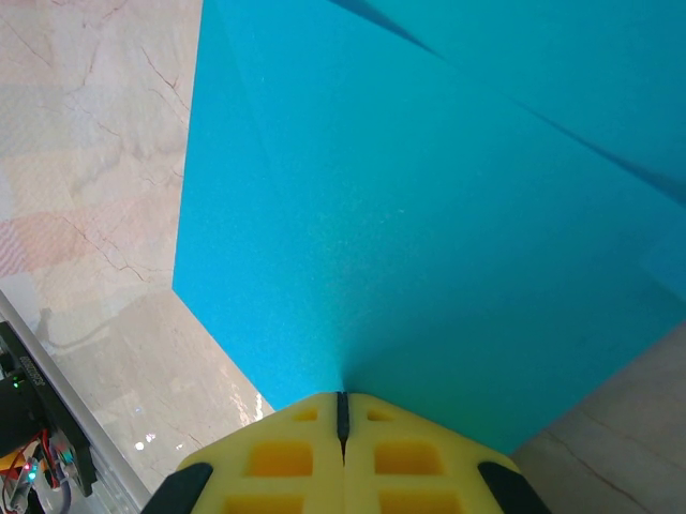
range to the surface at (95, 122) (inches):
6
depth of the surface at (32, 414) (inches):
14
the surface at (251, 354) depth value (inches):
5
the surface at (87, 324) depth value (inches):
9
